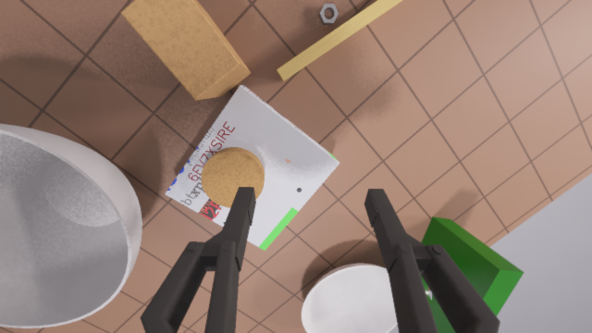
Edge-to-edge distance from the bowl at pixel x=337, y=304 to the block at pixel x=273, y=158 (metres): 0.068
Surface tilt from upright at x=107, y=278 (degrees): 23
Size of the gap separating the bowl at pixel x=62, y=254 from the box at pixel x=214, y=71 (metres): 0.077
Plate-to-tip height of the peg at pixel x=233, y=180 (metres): 0.012
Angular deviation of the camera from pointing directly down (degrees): 20
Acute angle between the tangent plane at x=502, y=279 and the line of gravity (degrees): 90
